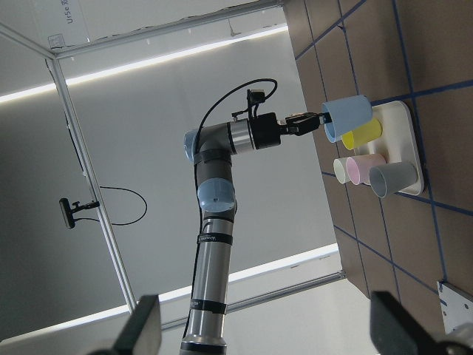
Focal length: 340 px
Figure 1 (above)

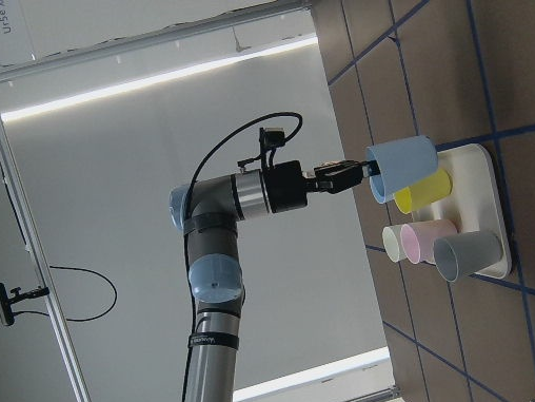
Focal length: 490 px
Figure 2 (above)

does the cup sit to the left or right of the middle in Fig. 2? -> right
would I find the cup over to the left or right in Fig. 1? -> right
